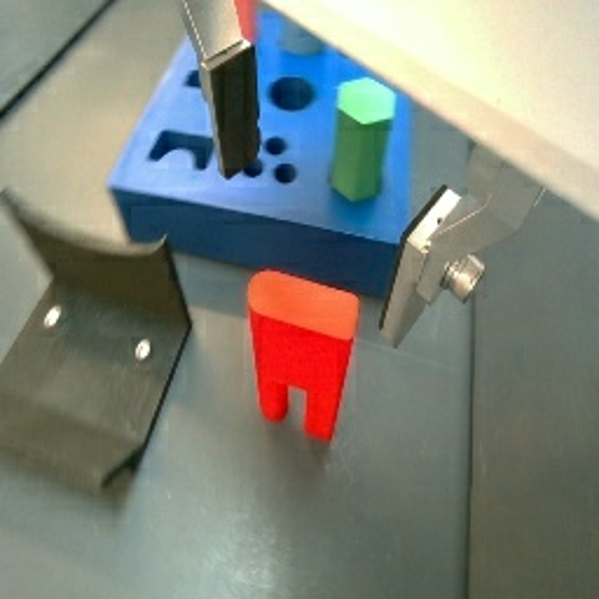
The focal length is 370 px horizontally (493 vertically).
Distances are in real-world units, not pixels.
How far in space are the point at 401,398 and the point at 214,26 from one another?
207 millimetres

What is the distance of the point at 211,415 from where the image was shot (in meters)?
0.25

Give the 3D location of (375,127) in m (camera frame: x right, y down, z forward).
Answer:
(0.053, -0.083, 0.234)

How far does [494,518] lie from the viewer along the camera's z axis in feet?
0.68

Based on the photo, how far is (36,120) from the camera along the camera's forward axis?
0.39 m

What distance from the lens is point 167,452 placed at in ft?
0.78

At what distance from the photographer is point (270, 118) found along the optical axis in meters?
0.32

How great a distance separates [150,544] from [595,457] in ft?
0.80

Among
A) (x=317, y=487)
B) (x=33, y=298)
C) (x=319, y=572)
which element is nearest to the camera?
(x=319, y=572)

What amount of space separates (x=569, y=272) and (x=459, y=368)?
8.4 cm

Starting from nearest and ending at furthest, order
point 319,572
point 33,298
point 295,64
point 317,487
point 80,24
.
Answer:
point 319,572 < point 317,487 < point 33,298 < point 295,64 < point 80,24

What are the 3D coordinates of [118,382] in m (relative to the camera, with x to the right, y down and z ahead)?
(-0.121, 0.043, 0.252)

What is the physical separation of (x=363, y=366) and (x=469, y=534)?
10.1 cm

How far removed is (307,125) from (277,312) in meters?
0.19

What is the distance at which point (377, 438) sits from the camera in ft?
0.80

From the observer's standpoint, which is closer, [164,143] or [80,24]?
[164,143]

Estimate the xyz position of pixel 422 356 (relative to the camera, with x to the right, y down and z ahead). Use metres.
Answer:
(0.097, 0.032, 0.271)

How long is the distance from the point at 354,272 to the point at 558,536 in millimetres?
168

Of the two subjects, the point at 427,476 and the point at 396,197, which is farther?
the point at 396,197

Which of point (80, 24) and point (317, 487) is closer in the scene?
point (317, 487)

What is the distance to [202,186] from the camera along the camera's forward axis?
0.907 feet

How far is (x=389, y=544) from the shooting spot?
216 mm

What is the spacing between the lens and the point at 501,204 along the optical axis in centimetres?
8.9
